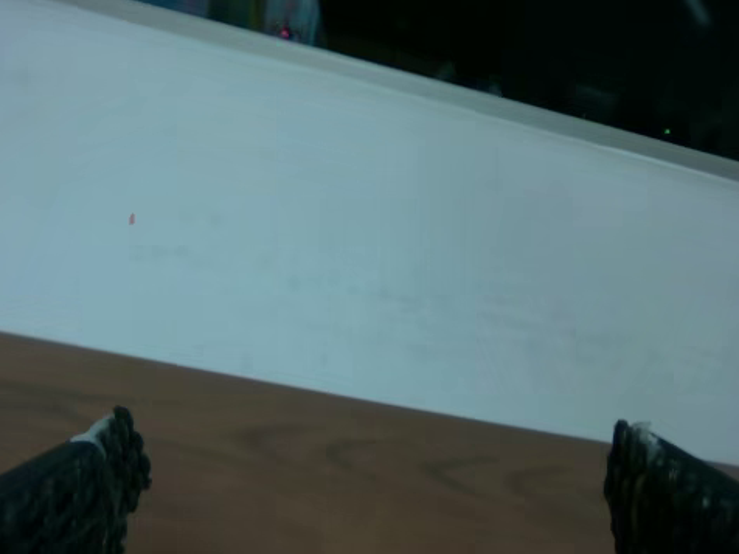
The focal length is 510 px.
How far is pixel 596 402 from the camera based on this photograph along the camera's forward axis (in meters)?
0.64

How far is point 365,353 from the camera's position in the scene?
607 mm

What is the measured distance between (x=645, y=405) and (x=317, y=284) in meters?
0.45

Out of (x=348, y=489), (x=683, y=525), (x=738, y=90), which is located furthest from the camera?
(x=738, y=90)

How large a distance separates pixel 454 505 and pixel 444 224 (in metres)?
0.29

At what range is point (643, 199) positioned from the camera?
55.2 cm

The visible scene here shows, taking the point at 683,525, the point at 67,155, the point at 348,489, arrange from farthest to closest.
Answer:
the point at 67,155 → the point at 348,489 → the point at 683,525

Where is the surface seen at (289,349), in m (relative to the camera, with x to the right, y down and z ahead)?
(-0.094, 0.087, 0.602)

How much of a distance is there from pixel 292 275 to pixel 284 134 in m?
0.15

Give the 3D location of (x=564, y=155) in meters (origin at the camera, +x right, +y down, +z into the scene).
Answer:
(0.209, -0.130, 0.534)

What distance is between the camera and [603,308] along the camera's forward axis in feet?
1.95

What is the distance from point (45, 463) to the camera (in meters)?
0.08

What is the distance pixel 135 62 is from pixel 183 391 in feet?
1.13

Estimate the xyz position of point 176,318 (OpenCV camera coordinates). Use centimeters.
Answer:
(-22.2, 4.8, 58.5)

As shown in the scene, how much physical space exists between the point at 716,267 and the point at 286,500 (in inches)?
21.40

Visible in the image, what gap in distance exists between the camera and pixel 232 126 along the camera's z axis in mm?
518

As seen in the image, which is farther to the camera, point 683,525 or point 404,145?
point 404,145

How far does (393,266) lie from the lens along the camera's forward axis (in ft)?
1.87

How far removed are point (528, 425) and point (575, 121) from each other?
0.38m

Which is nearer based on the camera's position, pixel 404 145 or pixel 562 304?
pixel 404 145

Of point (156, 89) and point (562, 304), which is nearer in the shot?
point (156, 89)

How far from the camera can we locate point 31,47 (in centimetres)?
48.9

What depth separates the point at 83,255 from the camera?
557 mm
